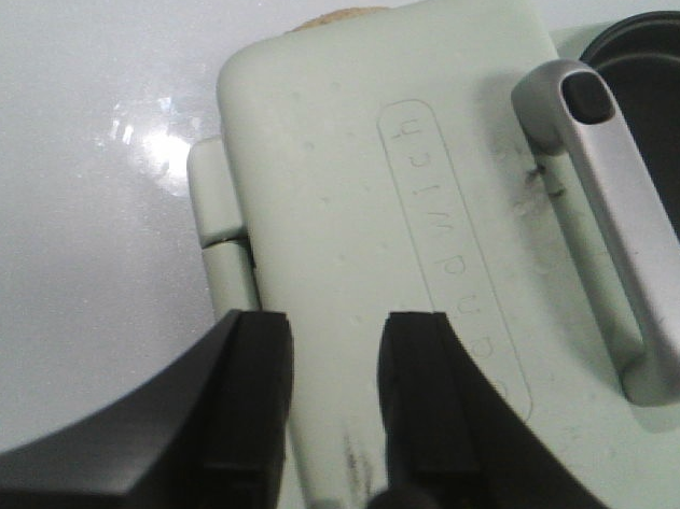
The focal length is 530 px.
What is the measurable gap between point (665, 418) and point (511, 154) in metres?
0.123

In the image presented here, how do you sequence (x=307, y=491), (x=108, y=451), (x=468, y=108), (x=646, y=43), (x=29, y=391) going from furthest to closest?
(x=646, y=43)
(x=29, y=391)
(x=468, y=108)
(x=307, y=491)
(x=108, y=451)

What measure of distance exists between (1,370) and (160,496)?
28.3 cm

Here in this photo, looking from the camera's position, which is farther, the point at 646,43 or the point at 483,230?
the point at 646,43

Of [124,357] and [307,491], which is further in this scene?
[124,357]

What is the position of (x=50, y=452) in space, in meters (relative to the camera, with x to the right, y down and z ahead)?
(-0.036, 0.025, 0.068)

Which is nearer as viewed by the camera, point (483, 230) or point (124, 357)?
point (483, 230)

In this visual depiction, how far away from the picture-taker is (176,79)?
350mm

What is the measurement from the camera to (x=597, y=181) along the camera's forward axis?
19.5 centimetres

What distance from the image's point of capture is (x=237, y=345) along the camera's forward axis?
105 millimetres

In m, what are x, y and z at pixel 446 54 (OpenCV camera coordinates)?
(0.050, -0.094, 0.246)

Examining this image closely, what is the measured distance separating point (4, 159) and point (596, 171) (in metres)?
0.327

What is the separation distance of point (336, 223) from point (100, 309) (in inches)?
6.50

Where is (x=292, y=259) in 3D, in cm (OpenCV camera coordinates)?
(-2.0, 0.2, 22.8)

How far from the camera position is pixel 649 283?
0.611 ft

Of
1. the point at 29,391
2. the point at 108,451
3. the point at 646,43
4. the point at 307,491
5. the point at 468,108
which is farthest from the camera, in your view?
the point at 646,43

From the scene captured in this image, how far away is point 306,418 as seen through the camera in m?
0.218

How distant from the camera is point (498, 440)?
0.078 m

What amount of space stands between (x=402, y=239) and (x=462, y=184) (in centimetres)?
3.7

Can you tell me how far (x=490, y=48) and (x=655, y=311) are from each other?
0.448 ft

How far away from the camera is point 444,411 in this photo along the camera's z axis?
3.33 inches

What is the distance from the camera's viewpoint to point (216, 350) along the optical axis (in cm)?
9.7

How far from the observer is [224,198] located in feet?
0.805
